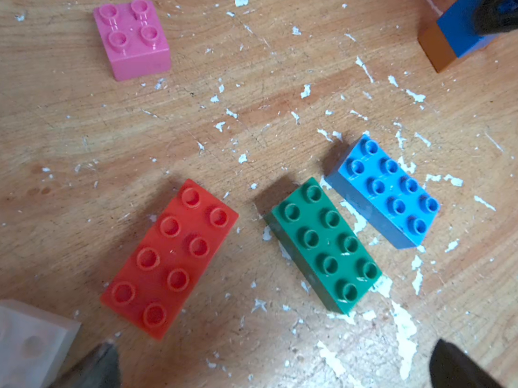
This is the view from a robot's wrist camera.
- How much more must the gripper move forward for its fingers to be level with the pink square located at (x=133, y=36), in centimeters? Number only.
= 12.3
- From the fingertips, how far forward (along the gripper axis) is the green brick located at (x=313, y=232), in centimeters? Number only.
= 7.4
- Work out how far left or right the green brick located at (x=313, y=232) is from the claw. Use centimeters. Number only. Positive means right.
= +2.3
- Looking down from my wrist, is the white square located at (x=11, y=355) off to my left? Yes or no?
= Yes
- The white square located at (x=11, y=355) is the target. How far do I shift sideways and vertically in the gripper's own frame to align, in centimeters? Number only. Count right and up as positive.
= -10.0, -2.4
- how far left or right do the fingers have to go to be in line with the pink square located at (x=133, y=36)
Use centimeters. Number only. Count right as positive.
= -7.4
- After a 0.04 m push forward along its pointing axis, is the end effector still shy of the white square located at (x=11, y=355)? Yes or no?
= No
